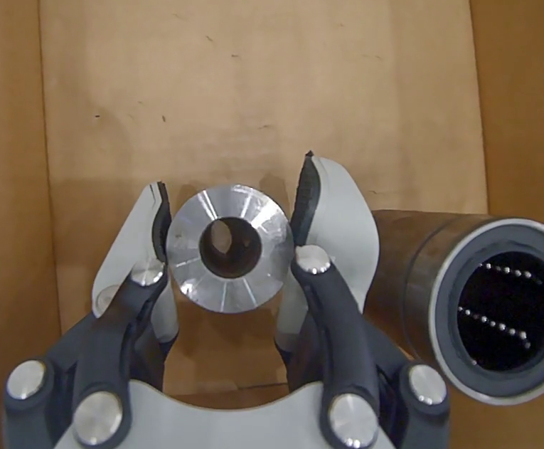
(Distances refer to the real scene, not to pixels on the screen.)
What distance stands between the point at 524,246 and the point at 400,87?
0.094 metres

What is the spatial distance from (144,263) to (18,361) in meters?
0.061

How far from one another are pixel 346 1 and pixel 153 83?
98mm

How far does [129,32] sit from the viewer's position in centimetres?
13.4

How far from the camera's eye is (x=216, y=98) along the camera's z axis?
14.4 cm

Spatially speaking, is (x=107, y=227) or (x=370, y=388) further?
(x=107, y=227)

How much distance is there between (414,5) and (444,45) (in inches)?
0.96

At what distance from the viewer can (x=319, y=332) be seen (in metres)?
0.080

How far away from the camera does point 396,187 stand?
0.163m

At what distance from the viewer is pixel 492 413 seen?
0.138 meters

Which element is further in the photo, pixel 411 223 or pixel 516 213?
pixel 516 213

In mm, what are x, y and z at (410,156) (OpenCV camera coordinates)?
(65, -32, 163)

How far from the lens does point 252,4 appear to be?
142mm

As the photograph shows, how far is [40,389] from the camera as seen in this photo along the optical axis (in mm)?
67

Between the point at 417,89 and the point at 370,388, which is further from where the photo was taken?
the point at 417,89

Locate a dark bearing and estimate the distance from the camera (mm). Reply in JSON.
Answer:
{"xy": [508, 307], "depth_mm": 110}

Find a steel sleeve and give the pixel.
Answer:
[230, 249]

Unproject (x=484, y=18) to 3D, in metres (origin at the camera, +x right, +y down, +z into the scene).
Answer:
(0.101, -0.097, 0.154)

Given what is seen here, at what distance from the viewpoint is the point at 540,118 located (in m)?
0.140
